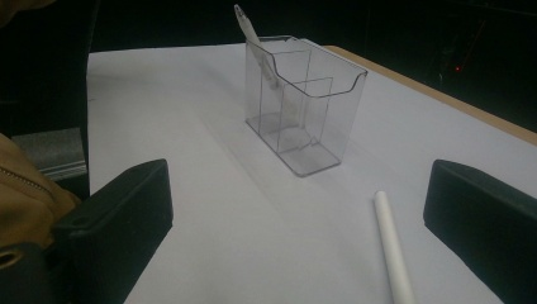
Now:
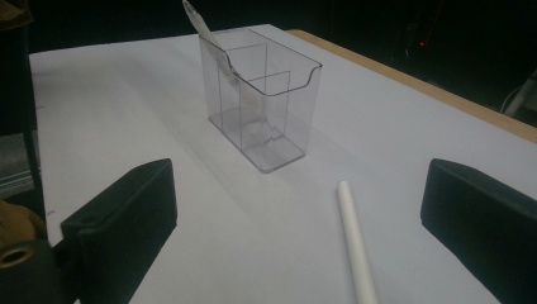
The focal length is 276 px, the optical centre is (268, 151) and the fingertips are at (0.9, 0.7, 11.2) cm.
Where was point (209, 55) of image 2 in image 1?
[254, 59]
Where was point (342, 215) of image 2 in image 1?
[379, 224]
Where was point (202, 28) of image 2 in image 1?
[249, 32]
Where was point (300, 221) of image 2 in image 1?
[335, 227]
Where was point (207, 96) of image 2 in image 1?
[246, 101]
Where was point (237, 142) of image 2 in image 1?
[273, 145]
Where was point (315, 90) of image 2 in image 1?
[358, 98]
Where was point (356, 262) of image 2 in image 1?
[395, 274]
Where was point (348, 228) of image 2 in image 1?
[386, 238]
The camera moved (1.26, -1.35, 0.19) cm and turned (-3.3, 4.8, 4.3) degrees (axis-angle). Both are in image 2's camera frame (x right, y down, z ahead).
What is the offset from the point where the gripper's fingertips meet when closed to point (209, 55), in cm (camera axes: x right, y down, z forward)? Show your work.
Match in image 1: (254, 59)
Lens distortion: small, but there's too little parallax to triangulate reliably
Depth ≈ 27.5 cm
Right of the camera = (x − centre x) × depth ÷ focal length = (209 − 268) × 27.5 ÷ 276 = -5.9 cm
Down from the camera = (y − centre y) × depth ÷ focal length = (55 − 151) × 27.5 ÷ 276 = -9.6 cm
From the fingertips = (right, down, depth) − fingertips = (-5.9, -9.6, 27.5) − (0.9, 0.7, 11.2) = (-6.8, -10.3, 16.3) cm
Between the fingers? no
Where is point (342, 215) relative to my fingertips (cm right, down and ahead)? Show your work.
Match in image 1: (379, 224)
Lens distortion: small
Corrected for the turn = (379, 224) rotated by (3.3, -4.8, -4.3) degrees = (356, 198)
Shift in y = 198 − 215 = -17 px
Pixels from centre = 198 − 151 = 47 px
Depth = (focal length × move down − pixels from centre × move ahead) ÷ shift = (276 × (-1.35) − 47 × 0.19) ÷ (-17) = (-372.6 − 8.93) ÷ (-17) = -381.53 ÷ (-17) = 22.4 cm
Right of the camera = (x − centre x) × depth ÷ focal length = (342 − 268) × 22.4 ÷ 276 = 6.0 cm
Down from the camera = (y − centre y) × depth ÷ focal length = (215 − 151) × 22.4 ÷ 276 = 5.2 cm
From the fingertips = (right, down, depth) − fingertips = (6.0, 5.2, 22.4) − (0.9, 0.7, 11.2) = (5.1, 4.5, 11.2) cm
Between the fingers? no
